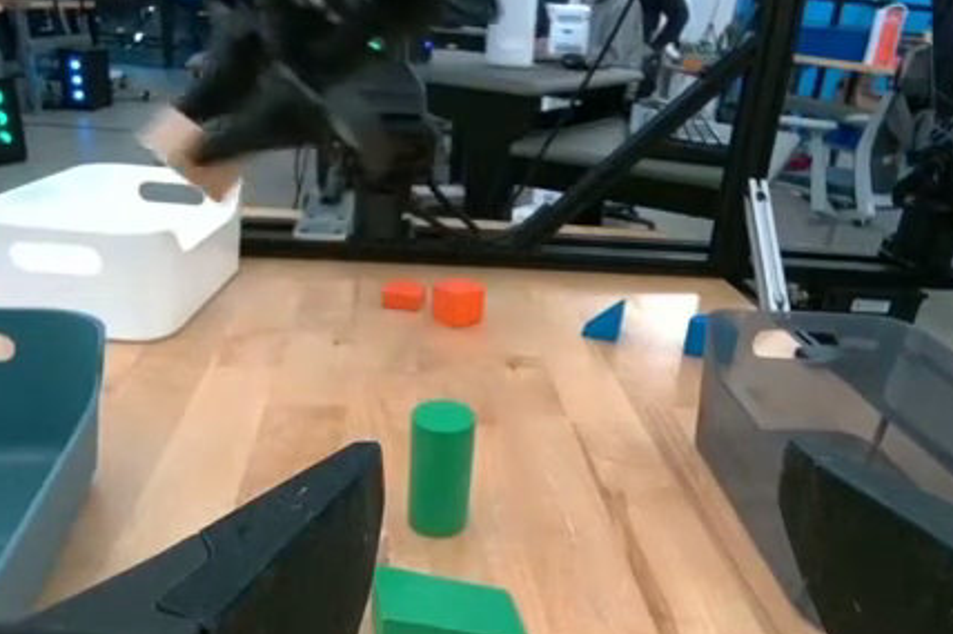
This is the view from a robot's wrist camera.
Taking its longest dimension, the green cylinder measures about 6.6 cm.
A grasp on the green cylinder requires a jaw opening of about 2.9 cm.
Looking at the green cylinder and the green wedge, what sits nearer the lens is the green wedge.
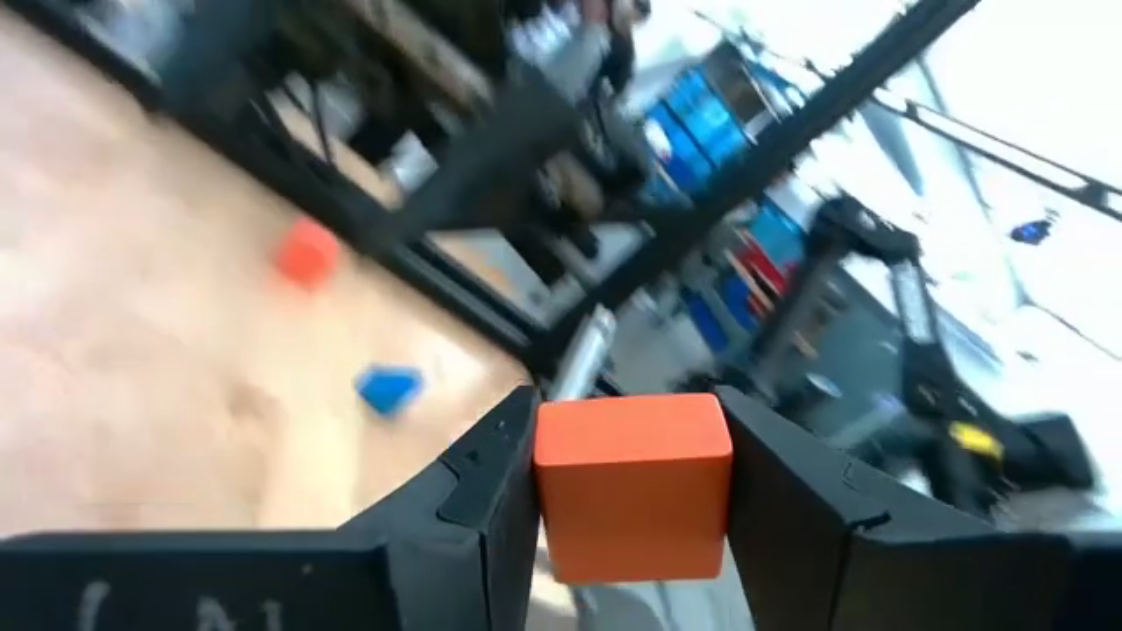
A grasp on the orange block requires a jaw opening of about 3.0 cm.
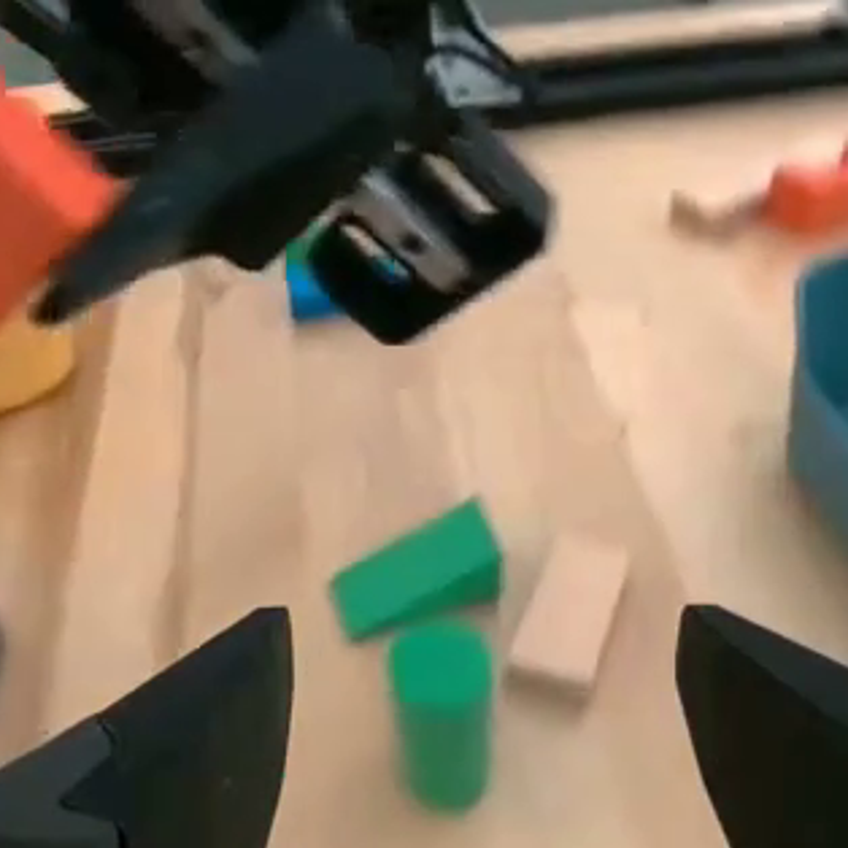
A grasp on the tan block requires a jaw opening of about 2.8 cm.
